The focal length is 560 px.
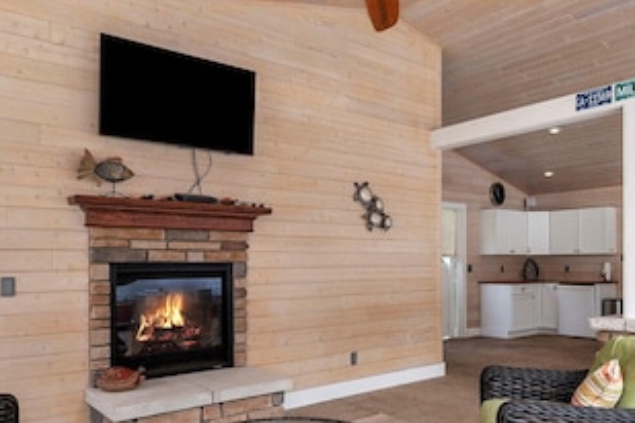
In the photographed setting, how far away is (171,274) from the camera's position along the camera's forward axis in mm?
3879

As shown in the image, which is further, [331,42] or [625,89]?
[331,42]

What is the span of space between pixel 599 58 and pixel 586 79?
0.34 meters

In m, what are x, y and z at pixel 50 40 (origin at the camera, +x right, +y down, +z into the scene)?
(-1.60, -1.02, 3.53)

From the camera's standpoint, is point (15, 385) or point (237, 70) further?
point (237, 70)

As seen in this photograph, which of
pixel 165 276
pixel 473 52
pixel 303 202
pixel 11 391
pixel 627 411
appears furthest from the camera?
pixel 473 52

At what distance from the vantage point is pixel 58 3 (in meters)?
3.57

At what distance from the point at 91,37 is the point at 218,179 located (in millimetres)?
1209

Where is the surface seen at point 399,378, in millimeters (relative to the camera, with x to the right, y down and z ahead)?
(773, 1569, 5024)

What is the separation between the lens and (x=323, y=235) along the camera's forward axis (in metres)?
4.71

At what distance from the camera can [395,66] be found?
5.28 metres

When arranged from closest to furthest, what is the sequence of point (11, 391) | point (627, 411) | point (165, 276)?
point (627, 411) → point (11, 391) → point (165, 276)

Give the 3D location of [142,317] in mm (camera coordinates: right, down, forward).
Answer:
(-1161, 722, 3738)

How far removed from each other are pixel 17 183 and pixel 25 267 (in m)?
0.49

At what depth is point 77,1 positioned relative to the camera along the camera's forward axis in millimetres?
3632

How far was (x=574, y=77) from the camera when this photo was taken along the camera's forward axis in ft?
17.5

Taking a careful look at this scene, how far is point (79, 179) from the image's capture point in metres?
3.55

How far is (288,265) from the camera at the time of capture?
4.47 meters

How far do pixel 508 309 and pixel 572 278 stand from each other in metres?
1.44

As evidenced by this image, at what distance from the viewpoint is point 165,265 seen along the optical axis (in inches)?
152

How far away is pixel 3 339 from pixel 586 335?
7.47 meters

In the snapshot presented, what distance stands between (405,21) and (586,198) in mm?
4694
